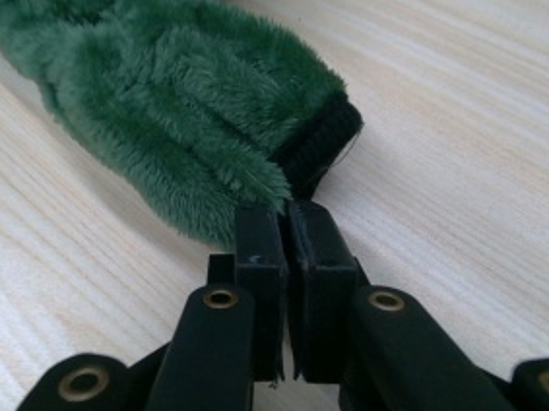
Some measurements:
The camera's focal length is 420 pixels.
Query: In this photo, does pixel [167, 216] lie less than 0.04 m from the point the shot was taken from?
[a] Yes
[b] No
Result: b
Query: Which of these is closer to the viewer: pixel [241, 125] or pixel [381, 373]?
[a] pixel [241, 125]
[b] pixel [381, 373]
Result: b
Query: Is it the case that pixel [4, 351] is closer to the camera than pixel [464, 113]?
[a] No
[b] Yes
Result: b
